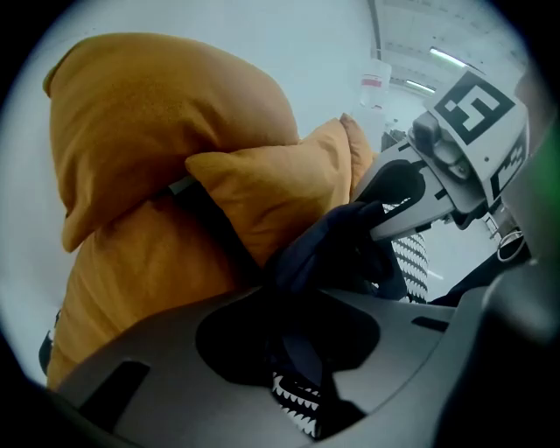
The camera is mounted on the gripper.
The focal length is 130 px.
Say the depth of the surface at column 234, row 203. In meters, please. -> Roughly 0.106m.
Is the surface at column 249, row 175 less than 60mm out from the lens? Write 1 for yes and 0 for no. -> 0
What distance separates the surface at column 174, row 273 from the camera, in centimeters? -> Roughly 9.0cm from the viewpoint.
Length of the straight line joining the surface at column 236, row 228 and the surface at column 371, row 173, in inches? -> Straight line: 6.7in.
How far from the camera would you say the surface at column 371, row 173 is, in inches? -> 5.5in.
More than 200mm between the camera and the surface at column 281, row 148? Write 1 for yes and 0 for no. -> 0
